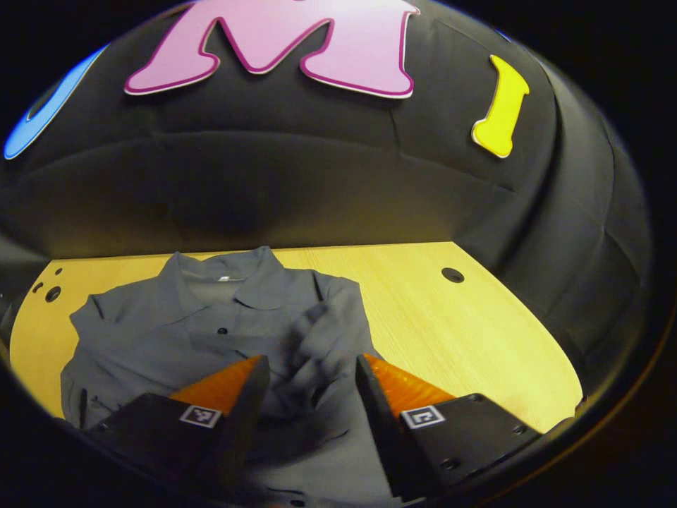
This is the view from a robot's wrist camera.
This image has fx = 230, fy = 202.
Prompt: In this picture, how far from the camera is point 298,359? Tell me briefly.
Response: The range from the camera to point 298,359 is 8.8 in.

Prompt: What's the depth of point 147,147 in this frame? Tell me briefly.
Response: The camera sees point 147,147 at a depth of 6.8 in.

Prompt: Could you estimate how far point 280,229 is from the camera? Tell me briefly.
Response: The z-distance from the camera to point 280,229 is 14.0 in.

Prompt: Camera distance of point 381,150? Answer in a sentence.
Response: From the viewpoint of this photo, point 381,150 is 11.2 in away.

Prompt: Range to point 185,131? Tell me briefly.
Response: Measured from the camera, point 185,131 is 7.1 in away.

